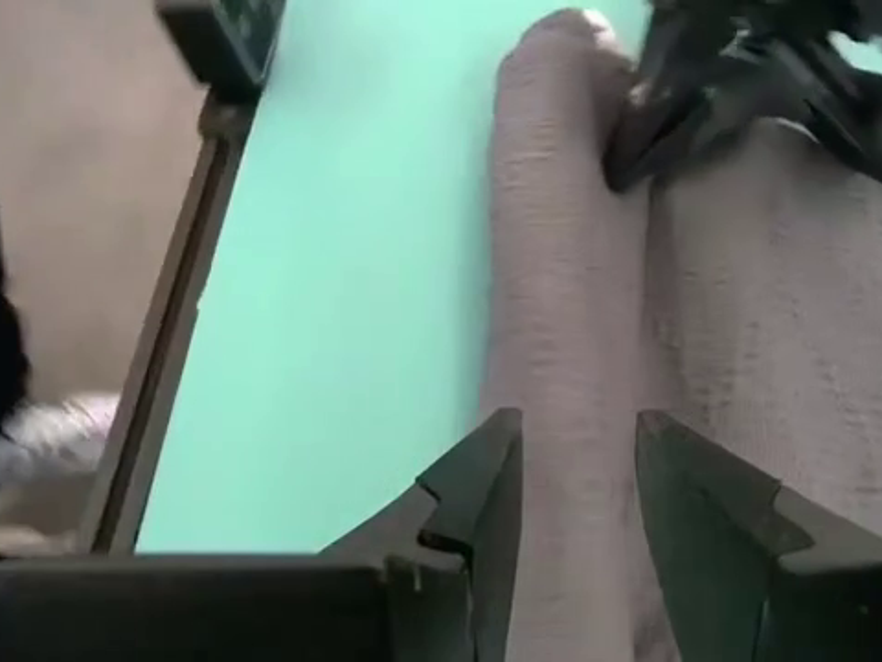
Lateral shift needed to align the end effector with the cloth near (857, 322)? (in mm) 123 millimeters to the right, roughly.
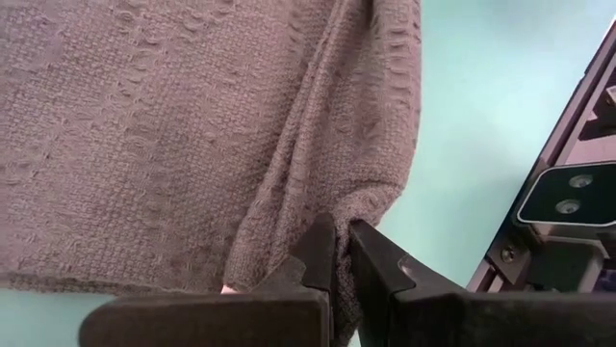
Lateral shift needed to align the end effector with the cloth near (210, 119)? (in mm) 50 millimeters to the left, roughly.
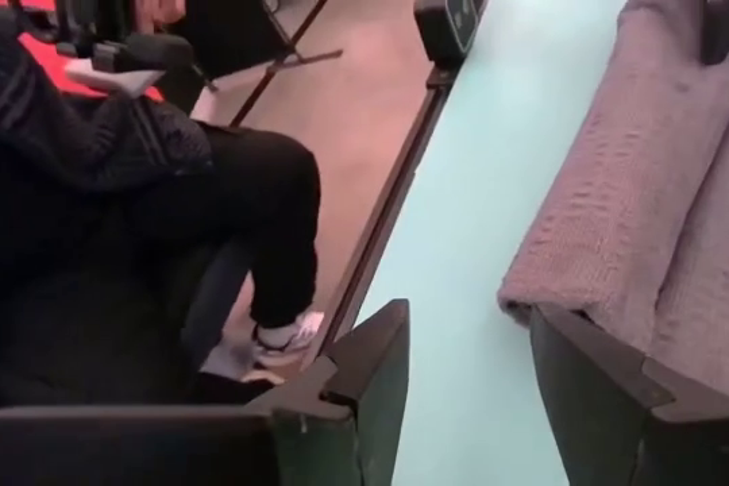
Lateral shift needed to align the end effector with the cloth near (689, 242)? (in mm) 118 millimeters to the right, roughly.
